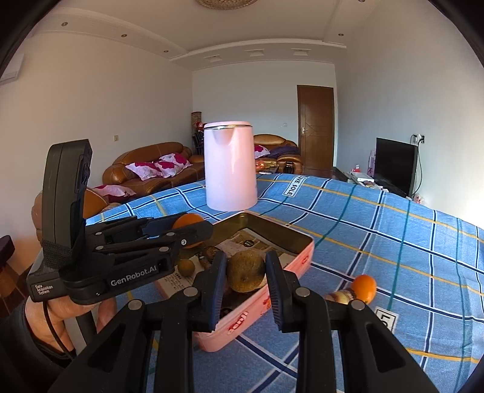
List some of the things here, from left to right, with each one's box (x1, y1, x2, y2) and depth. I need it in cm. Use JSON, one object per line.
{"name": "pink and white pillow", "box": [92, 185, 136, 203], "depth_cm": 124.2}
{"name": "brown leather sofa", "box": [102, 142, 204, 197], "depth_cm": 196.8}
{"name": "pink metal tin box", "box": [156, 212, 314, 352], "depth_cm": 28.1}
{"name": "pink and white pillow", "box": [159, 153, 192, 170], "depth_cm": 289.8}
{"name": "orange fruit", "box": [172, 213, 204, 248], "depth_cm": 18.7}
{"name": "pink electric kettle", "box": [204, 121, 257, 211], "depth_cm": 43.3}
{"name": "brown leather sofa", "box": [254, 134, 303, 174], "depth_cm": 325.3}
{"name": "pink and white pillow", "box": [254, 145, 270, 159], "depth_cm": 351.0}
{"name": "brown wooden door", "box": [297, 85, 334, 170], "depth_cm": 362.3}
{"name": "orange fruit", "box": [351, 274, 377, 304], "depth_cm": 17.6}

